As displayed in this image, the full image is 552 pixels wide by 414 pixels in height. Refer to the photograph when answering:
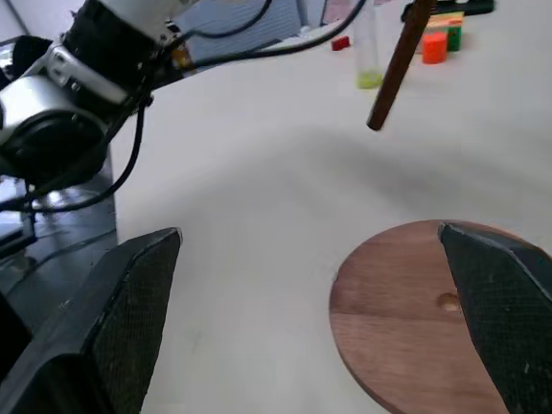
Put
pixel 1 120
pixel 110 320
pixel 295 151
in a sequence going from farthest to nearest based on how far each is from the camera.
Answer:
pixel 295 151
pixel 1 120
pixel 110 320

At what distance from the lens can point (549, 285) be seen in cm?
6.6

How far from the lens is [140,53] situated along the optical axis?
266mm

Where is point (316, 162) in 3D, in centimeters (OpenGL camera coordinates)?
(4.2, 4.6, -39.1)

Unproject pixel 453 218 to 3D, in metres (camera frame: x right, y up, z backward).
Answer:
(0.136, -0.009, -0.288)

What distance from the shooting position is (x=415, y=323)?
21.7 centimetres

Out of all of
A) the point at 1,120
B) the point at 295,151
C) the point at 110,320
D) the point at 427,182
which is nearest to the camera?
the point at 110,320

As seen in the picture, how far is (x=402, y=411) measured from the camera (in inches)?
7.31

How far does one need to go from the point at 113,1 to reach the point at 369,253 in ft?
0.795

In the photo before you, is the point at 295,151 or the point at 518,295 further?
the point at 295,151

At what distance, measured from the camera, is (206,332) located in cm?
26.0

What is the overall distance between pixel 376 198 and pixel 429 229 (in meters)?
0.064

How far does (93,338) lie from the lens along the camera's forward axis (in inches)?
2.23

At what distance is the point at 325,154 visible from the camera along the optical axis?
399 mm

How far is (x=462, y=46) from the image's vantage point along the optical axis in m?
0.537

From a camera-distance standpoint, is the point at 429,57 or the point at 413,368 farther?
the point at 429,57

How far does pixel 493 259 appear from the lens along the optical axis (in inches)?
3.09

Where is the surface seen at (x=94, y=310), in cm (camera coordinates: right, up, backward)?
(-3.0, -1.7, -6.1)

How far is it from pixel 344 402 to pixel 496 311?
0.155 metres

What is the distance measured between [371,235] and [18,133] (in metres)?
0.260

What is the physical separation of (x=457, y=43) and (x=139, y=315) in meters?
0.575

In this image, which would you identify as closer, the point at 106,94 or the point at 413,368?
the point at 413,368

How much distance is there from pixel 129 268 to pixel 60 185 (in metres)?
0.237
